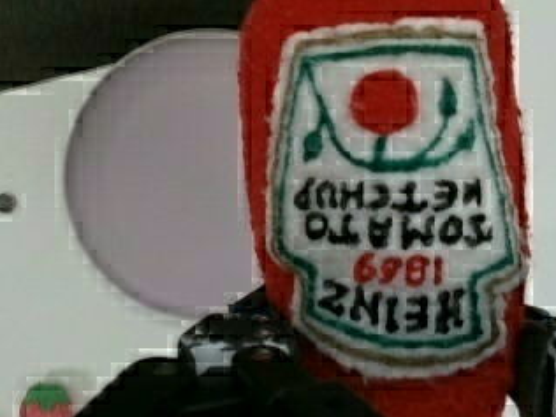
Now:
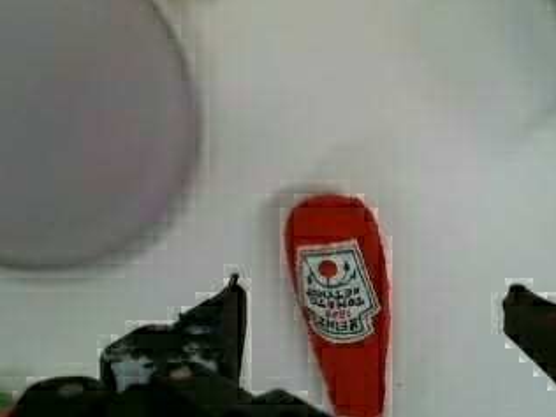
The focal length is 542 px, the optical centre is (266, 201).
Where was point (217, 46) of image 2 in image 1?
out of view
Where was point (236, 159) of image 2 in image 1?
out of view
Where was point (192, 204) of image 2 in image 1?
out of view
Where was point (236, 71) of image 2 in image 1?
out of view
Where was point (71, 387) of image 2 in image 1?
on the gripper
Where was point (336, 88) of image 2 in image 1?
out of view
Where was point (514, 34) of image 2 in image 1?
out of view
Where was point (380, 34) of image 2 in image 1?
out of view
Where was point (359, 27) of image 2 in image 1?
out of view
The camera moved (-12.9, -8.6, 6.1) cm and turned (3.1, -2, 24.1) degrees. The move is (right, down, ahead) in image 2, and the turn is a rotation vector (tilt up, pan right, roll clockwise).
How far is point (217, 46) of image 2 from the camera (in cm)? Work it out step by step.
Same point in image 1: out of view, so can't triangulate
Depth ≈ 40.3 cm
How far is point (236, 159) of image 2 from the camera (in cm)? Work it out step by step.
Same point in image 1: out of view, so can't triangulate
Depth ≈ 40.7 cm
